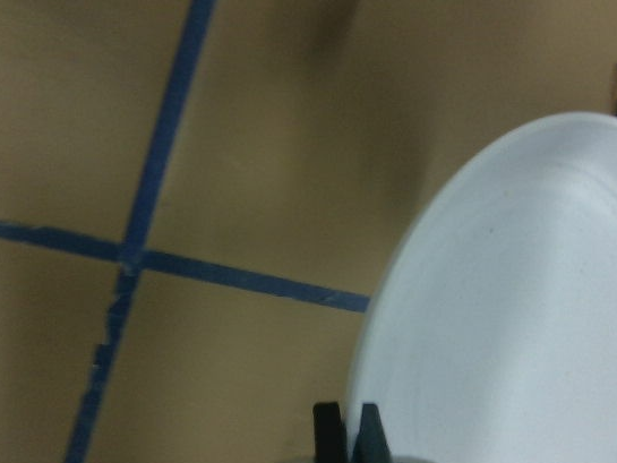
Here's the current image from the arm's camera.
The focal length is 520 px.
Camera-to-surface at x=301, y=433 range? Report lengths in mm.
302 millimetres.

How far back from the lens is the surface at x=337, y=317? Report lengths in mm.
289 millimetres.

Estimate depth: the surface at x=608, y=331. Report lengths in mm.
231 millimetres.

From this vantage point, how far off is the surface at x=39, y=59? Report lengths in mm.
219 millimetres.

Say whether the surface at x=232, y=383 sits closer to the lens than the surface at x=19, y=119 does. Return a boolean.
False

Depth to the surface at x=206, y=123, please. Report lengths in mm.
244 millimetres.

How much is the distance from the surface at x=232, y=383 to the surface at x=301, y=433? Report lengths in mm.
55 millimetres.

